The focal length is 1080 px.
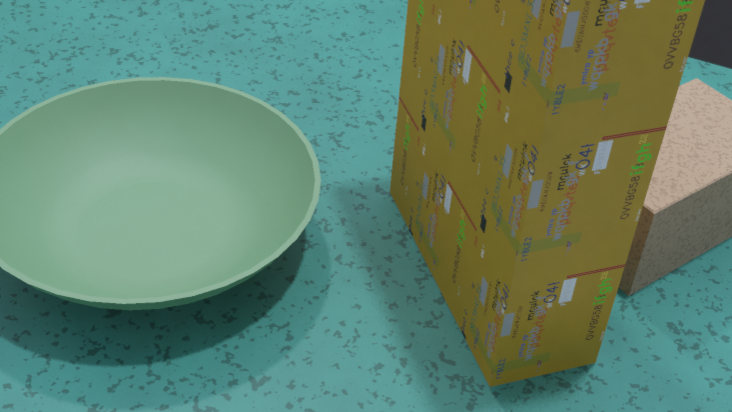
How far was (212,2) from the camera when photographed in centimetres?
74.5

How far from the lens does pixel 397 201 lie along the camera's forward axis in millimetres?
592

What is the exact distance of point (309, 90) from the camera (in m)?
0.674

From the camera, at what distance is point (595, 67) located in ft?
1.283

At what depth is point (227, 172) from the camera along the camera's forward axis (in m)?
0.596

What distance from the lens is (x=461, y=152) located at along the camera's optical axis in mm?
488

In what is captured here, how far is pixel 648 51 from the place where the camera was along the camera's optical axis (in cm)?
39.4

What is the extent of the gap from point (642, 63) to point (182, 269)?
0.258 meters

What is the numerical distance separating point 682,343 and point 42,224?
1.079ft

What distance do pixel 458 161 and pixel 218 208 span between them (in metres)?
0.151

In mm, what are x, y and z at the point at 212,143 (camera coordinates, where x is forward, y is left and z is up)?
(604, 86, 35)

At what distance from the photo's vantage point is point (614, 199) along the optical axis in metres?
0.443

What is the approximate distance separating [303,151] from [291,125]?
20mm

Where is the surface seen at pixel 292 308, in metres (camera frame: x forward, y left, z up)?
(0.534, 0.037, -0.051)

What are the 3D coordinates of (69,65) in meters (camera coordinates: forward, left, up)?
(0.679, 0.186, 0.088)

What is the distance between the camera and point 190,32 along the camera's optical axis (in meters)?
0.715

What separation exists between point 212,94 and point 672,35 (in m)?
0.290
